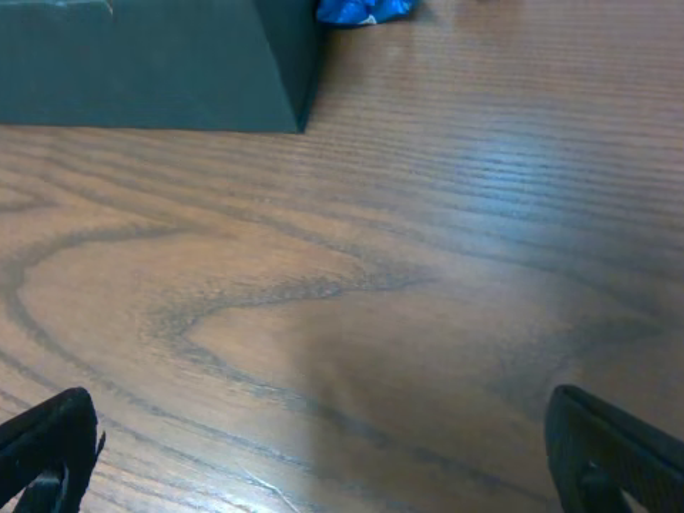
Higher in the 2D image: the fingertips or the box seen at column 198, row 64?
the box seen at column 198, row 64
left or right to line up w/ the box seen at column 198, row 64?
left
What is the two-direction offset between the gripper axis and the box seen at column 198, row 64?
49 millimeters to the left, 63 millimeters up
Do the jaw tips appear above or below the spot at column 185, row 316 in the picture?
below
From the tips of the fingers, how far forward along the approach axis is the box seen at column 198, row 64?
137 millimeters
